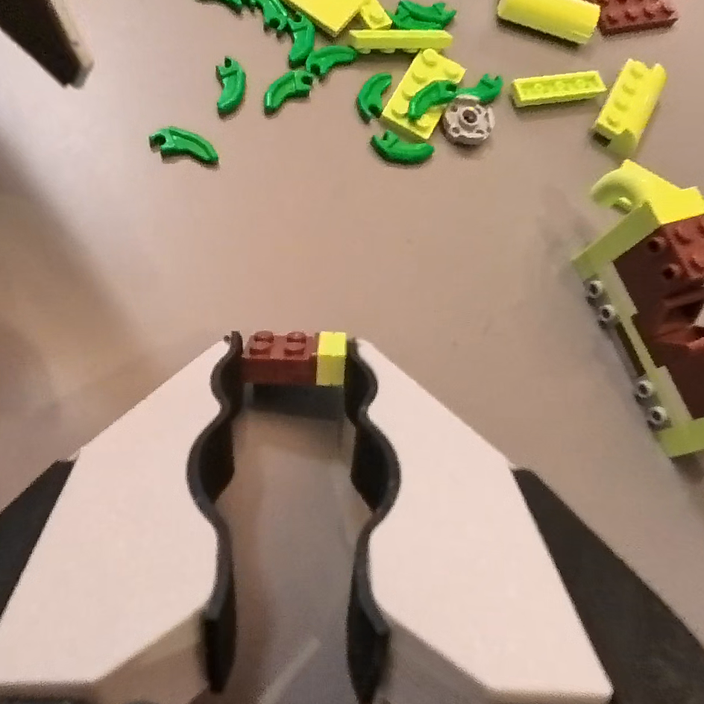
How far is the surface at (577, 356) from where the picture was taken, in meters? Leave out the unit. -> 0.182
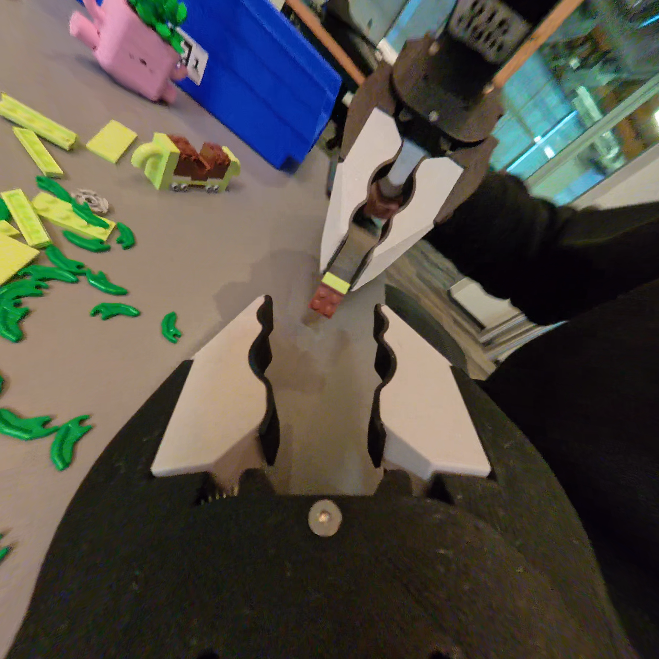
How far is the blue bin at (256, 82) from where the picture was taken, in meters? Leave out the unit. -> 0.289
